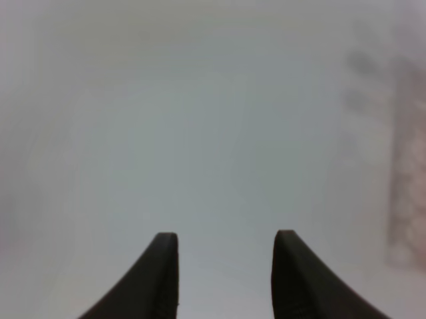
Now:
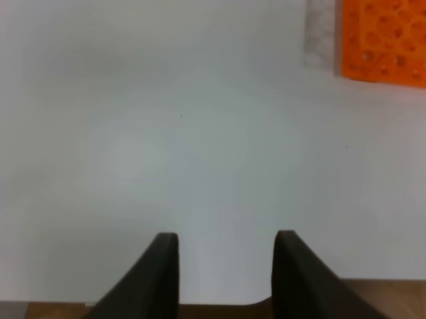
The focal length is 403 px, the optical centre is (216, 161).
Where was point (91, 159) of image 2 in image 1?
out of view
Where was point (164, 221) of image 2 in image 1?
out of view
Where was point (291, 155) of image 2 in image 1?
out of view
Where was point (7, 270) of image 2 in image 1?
out of view
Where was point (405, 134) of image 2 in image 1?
out of view
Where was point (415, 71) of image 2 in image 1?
out of view
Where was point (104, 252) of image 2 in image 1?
out of view
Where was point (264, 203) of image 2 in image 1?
out of view
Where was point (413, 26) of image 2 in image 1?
out of view
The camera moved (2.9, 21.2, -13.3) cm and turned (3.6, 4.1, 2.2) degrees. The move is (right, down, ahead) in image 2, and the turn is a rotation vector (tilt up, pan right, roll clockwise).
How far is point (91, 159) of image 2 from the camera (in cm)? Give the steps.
Match in image 1: out of view, so can't triangulate
Estimated depth ≈ 38.9 cm
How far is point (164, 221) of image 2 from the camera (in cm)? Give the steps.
Match in image 1: out of view, so can't triangulate
Estimated depth ≈ 37.7 cm
